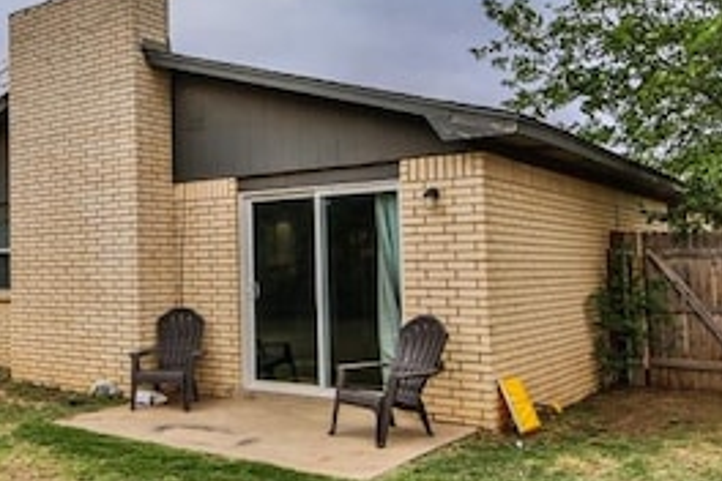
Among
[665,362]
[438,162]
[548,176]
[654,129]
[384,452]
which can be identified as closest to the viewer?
[384,452]

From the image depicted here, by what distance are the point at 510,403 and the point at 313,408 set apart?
67.5 inches

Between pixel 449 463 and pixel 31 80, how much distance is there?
6.20 meters

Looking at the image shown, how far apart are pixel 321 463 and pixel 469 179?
268cm

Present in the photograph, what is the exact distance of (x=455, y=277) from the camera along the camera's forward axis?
7183mm

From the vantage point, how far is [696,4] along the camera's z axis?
1321 centimetres

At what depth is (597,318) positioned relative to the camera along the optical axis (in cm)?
977

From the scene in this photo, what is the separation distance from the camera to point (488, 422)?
23.3ft

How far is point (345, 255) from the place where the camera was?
7828mm

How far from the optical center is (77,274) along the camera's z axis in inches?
338

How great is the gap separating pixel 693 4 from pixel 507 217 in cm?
740

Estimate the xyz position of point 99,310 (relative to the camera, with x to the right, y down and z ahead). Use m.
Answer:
(-2.79, 0.76, 8.46)

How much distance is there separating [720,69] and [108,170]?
25.8 feet

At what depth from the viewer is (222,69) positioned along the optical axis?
811cm

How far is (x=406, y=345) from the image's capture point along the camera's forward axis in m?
7.06

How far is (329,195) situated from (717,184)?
4907 millimetres

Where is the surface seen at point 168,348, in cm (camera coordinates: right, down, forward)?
(-196, 109, 815)

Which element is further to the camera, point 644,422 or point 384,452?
point 644,422

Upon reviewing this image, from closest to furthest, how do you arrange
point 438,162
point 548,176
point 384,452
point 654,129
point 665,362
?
point 384,452 < point 438,162 < point 548,176 < point 665,362 < point 654,129

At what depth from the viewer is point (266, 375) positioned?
825 cm

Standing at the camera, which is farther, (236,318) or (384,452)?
(236,318)

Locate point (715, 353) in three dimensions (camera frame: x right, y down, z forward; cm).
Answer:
(357, 117, 993)

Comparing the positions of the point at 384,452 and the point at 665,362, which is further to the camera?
the point at 665,362
